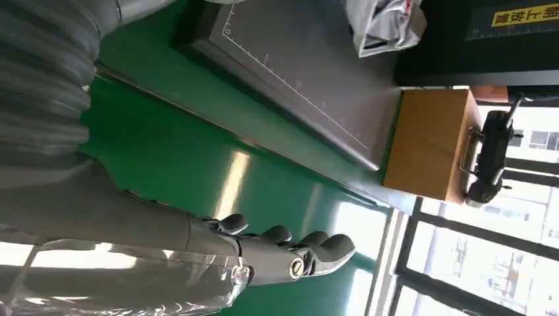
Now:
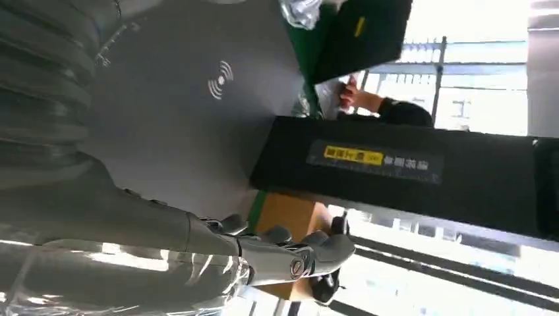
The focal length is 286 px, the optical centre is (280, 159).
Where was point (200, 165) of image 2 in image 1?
[351, 58]
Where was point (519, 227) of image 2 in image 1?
out of view
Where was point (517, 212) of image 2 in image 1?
out of view
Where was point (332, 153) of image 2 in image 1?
[504, 19]
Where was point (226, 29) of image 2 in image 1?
out of view
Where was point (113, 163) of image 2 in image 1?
[285, 56]
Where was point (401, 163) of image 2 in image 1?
out of view
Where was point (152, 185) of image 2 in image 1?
[316, 79]
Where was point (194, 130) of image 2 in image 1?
[343, 17]
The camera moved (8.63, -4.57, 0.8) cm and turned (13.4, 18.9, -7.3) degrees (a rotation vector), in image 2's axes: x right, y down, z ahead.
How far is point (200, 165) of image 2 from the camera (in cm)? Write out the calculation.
In image 1: (351, 58)
Lens distortion: small
Corrected for the turn = (351, 58) rotated by (-13.4, -18.9, 7.3) degrees = (261, 134)
Parallax in x = 261 - 200 = 61 px
Pixels from centre = 261 - 280 = -19 px
Depth = (focal length * move right - pixels from centre * move ahead) / parallax = (286 * 8.63 - (-19) * 0.8) / 61 = (2468.18 - (-15.2)) / 61 = 2483.38 / 61 = 40.7 cm
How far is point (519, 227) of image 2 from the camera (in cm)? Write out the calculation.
In image 1: out of view, so can't triangulate
Estimated depth ≈ 35.0 cm
